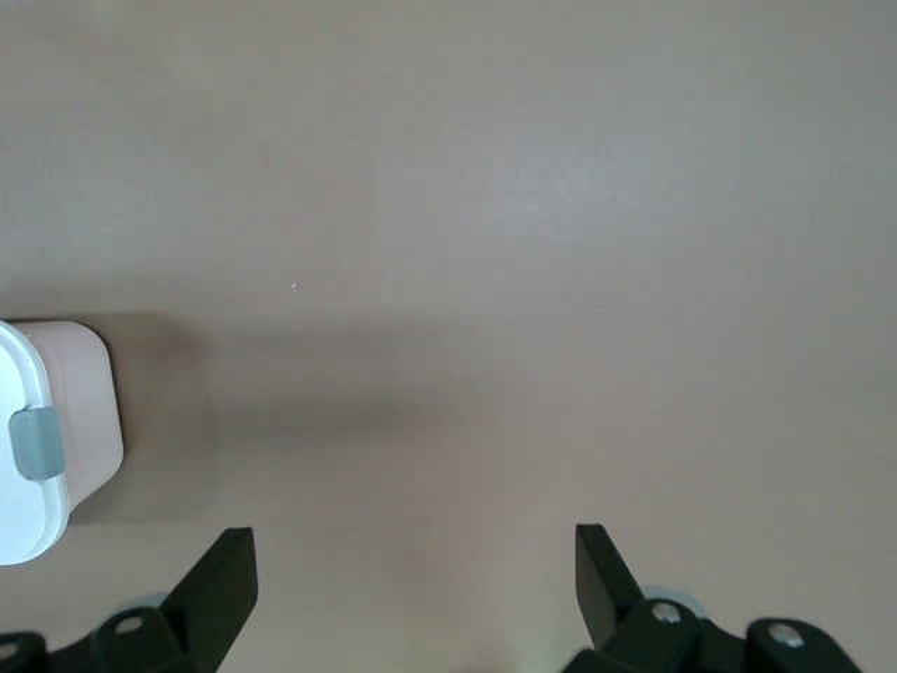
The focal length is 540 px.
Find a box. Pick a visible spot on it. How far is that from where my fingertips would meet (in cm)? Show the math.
Where the fingertips would meet: pixel (416, 536), depth ≈ 16.4 cm
Box: pixel (56, 435), depth ≈ 49.6 cm
Ahead = object depth - fingertip depth = 49.6 - 16.4 = 33.2 cm
Right of the fingertips ≈ -35.5 cm
Down from the fingertips ≈ 3.0 cm
Total distance = √(ahead² + right² + down²) = √(33.2² + (-35.5)² + 3.0²) = 48.7 cm
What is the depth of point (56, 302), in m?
0.616
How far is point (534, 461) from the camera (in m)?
0.627
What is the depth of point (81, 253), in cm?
60.5
